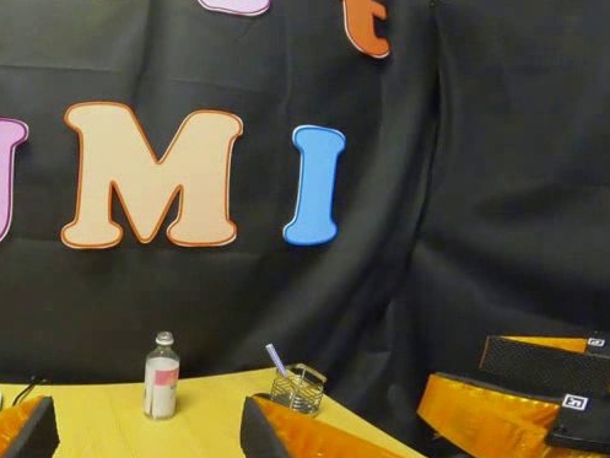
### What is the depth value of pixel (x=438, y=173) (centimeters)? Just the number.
100.8

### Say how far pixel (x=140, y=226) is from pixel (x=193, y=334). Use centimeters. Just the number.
28.2

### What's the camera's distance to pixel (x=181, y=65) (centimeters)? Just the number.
71.8

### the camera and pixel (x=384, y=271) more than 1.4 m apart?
No

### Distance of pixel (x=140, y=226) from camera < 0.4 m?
No

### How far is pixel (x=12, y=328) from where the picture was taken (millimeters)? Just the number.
579

